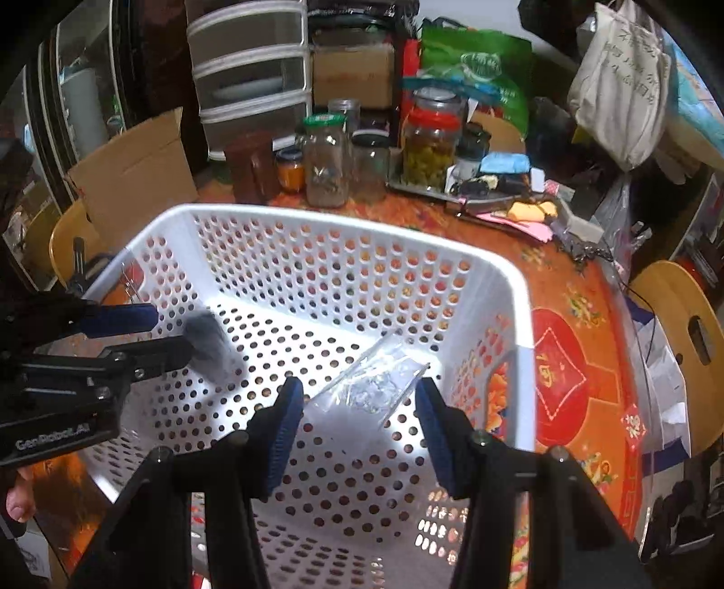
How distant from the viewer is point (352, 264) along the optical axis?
0.207 metres

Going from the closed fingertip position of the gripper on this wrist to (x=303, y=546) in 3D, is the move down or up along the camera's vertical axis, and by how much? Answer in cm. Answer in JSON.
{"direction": "down", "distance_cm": 11.0}

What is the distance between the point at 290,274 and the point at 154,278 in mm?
136

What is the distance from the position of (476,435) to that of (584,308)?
0.358 meters

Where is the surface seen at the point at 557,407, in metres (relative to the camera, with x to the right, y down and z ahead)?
(0.199, 0.097, 0.215)

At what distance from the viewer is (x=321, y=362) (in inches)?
9.44

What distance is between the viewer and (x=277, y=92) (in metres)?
0.379

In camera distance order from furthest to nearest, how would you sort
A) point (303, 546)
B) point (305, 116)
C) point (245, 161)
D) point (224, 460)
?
1. point (305, 116)
2. point (245, 161)
3. point (303, 546)
4. point (224, 460)

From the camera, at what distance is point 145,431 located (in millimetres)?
187

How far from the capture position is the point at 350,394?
0.693 ft

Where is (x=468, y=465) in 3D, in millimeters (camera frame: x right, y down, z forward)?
(31, 44, 66)

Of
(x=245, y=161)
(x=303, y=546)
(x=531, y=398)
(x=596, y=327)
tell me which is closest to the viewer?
(x=531, y=398)

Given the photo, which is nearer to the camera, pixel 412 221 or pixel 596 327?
pixel 596 327

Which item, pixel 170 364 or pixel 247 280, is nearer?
pixel 170 364

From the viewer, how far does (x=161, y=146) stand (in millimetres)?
325

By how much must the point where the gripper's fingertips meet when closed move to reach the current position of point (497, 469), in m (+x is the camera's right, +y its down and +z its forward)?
(0.035, 0.005, -0.071)

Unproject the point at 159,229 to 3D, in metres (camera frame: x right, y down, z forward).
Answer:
(-0.184, -0.075, 0.199)

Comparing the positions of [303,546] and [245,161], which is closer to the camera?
[303,546]

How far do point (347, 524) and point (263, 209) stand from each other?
245mm

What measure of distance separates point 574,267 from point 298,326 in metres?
0.425

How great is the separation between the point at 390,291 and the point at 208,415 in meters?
0.188

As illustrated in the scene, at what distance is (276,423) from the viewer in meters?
0.086

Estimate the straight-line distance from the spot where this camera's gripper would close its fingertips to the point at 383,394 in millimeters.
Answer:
90

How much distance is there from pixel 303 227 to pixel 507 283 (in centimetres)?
14.5

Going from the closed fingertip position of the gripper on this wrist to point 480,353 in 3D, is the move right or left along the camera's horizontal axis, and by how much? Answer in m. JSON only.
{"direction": "right", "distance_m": 0.079}

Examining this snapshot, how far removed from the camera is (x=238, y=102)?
0.369 metres

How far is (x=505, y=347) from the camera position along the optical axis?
0.440 feet
